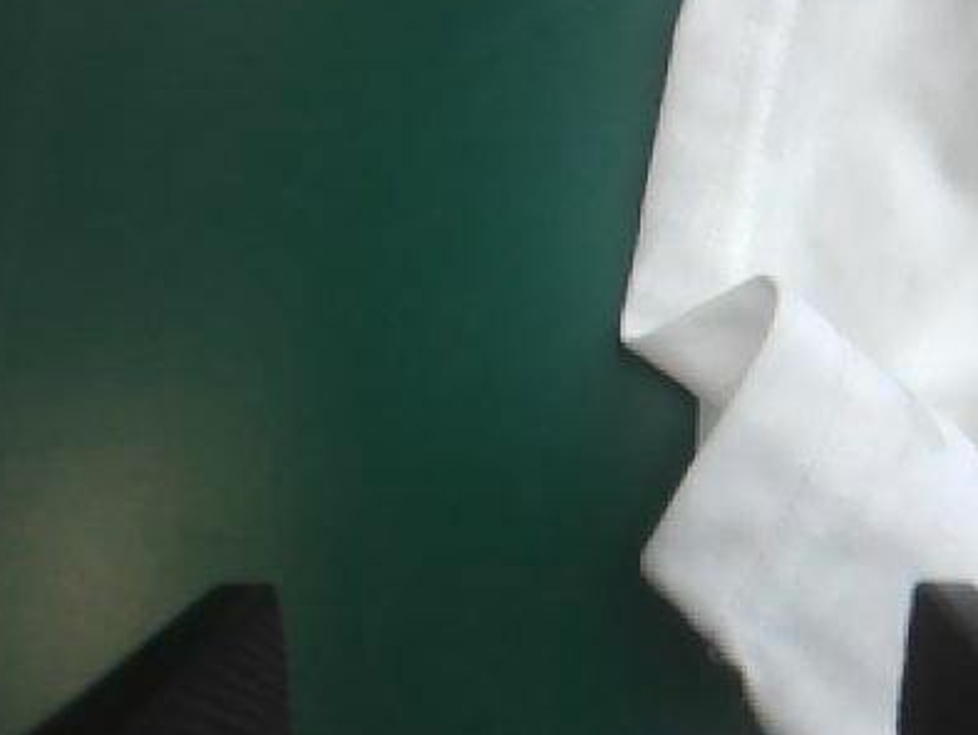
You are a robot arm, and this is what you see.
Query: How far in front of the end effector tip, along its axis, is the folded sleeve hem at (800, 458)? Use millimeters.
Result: 81 mm in the pointing direction.
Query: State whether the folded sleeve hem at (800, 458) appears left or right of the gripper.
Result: Right for the folded sleeve hem at (800, 458).
